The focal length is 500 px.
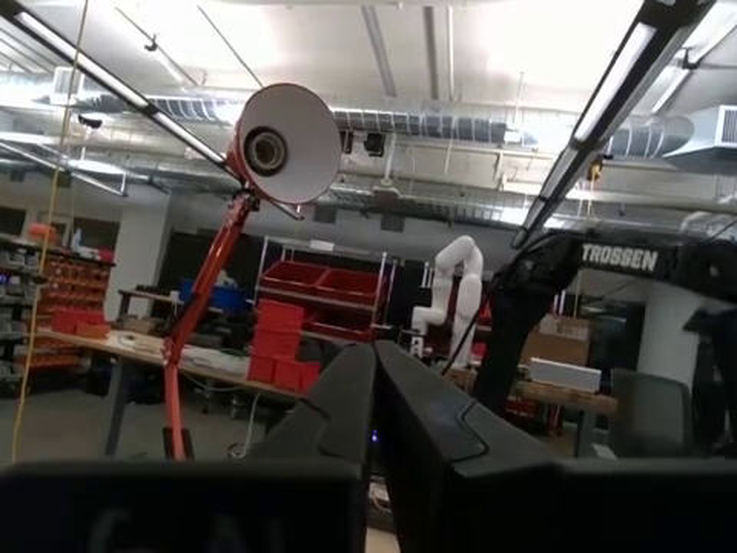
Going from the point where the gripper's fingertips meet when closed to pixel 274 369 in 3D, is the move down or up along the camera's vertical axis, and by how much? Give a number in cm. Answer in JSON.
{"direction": "down", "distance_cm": 42.5}

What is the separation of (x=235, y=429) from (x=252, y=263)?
79.28 inches

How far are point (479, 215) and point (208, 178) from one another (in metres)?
2.926

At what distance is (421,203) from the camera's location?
517.6 centimetres

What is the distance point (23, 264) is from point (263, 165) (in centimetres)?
433.4

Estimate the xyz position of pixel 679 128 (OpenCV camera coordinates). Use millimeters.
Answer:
(2117, -1012, 3526)

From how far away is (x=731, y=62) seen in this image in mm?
3166

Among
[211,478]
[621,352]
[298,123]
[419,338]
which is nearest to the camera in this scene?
[211,478]

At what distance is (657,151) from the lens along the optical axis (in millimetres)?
3636

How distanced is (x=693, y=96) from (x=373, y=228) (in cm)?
291.9

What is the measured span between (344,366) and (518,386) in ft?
7.529

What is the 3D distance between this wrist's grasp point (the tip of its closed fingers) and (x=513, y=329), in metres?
0.633

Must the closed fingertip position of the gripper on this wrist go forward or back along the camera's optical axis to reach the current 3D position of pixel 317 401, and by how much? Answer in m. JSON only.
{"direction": "back", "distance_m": 0.036}

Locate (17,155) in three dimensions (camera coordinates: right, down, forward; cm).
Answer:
(-379.9, -130.8, 510.3)

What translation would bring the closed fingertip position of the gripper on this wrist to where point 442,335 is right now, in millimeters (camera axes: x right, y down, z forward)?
(372, 281, 2454)

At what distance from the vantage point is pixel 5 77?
424.4cm

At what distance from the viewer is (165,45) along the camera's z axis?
149.05 inches

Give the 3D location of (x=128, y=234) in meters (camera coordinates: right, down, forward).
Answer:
(-2.603, -0.458, 5.207)

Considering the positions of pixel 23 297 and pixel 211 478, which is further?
pixel 23 297

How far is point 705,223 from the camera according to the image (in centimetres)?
470.9

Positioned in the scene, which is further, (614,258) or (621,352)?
(621,352)

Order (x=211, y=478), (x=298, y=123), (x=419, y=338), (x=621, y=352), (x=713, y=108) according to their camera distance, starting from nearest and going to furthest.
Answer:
(x=211, y=478) < (x=298, y=123) < (x=419, y=338) < (x=713, y=108) < (x=621, y=352)

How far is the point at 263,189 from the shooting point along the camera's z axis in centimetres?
54.9

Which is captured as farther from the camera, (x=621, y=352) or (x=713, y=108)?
(x=621, y=352)

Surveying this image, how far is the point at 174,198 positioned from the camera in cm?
531.0

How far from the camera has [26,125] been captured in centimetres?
494.6

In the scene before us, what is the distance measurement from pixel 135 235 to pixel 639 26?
4.860m
